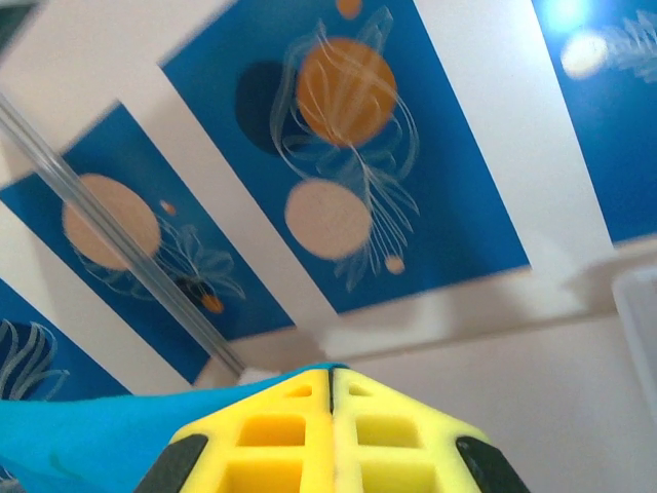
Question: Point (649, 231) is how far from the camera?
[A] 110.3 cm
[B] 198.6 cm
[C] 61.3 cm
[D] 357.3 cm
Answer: C

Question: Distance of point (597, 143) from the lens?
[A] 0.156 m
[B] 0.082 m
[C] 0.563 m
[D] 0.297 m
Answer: C

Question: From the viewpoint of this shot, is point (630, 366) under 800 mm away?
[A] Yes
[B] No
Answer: A

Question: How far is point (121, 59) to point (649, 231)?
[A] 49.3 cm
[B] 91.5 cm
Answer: B

